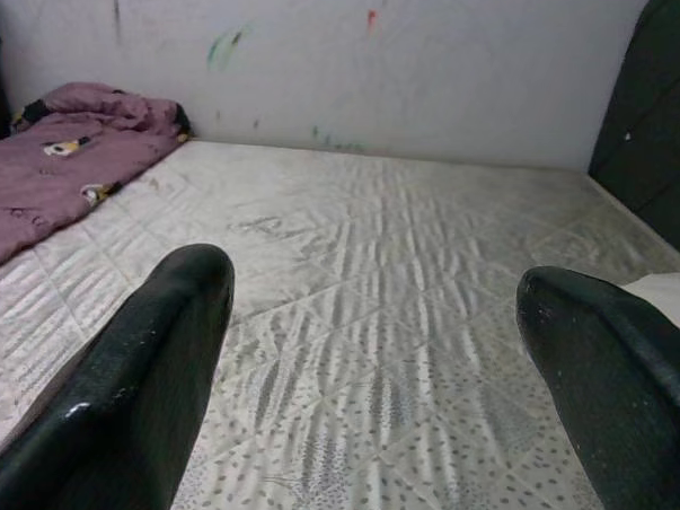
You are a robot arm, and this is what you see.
[request] Determine whether the spot at 391,289 or the spot at 74,154 is closer to the camera.
[reply] the spot at 391,289
[request] How far away does the spot at 338,177 sit from the point where this was shot?
[reply] 1.250 m
[request] Which is nearer in depth, the spot at 602,398 or the spot at 503,219?
[reply] the spot at 602,398
